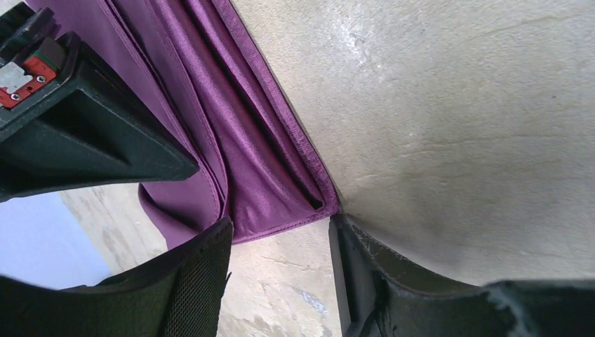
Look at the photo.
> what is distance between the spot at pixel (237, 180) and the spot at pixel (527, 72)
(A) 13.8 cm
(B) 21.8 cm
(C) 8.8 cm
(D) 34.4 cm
(A)
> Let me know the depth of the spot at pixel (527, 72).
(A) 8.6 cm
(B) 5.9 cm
(A)
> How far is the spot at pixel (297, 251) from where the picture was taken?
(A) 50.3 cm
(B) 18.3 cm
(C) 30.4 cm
(B)
